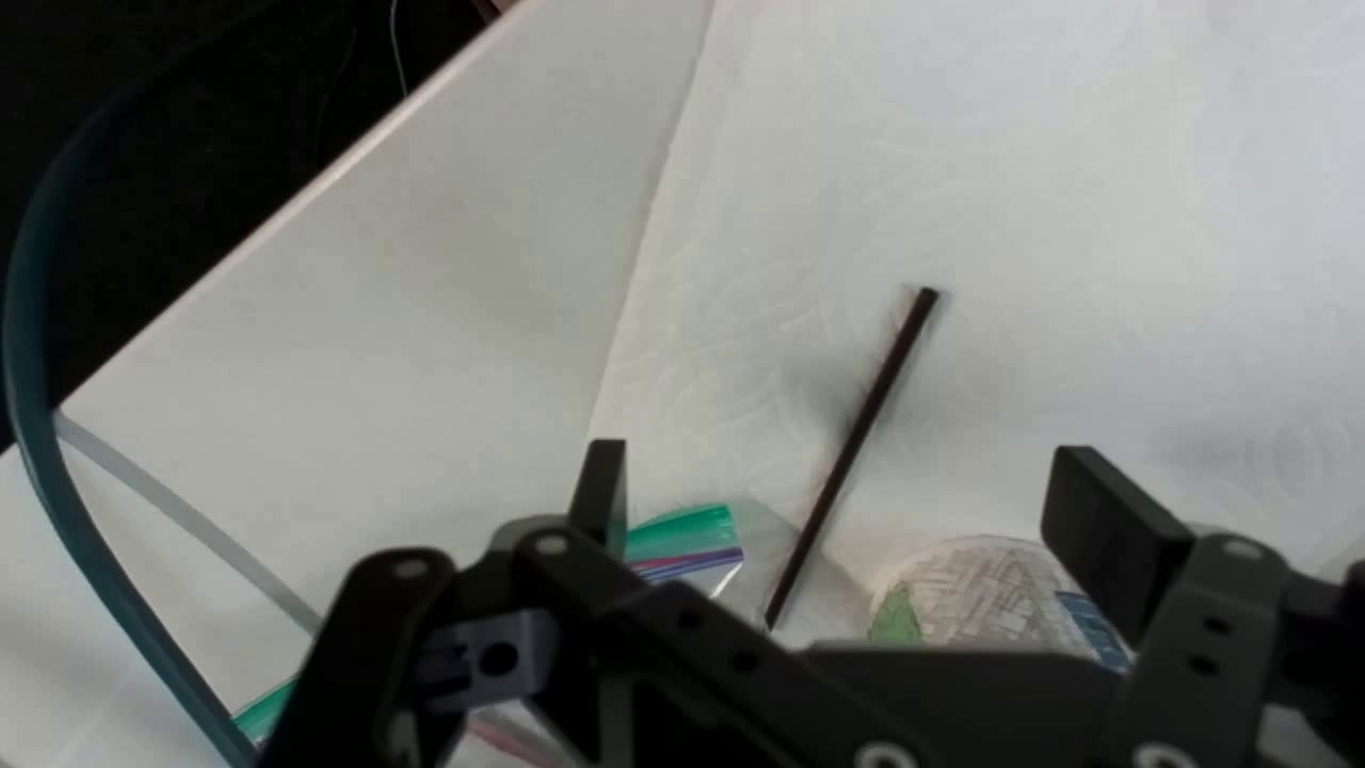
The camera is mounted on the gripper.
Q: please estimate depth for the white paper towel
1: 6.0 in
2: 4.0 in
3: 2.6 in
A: 1: 6.0 in
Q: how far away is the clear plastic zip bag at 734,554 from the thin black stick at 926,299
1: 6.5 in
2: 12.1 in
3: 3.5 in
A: 3: 3.5 in
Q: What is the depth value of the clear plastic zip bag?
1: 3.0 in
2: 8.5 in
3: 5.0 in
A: 2: 8.5 in
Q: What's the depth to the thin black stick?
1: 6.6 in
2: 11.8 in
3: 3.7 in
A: 1: 6.6 in
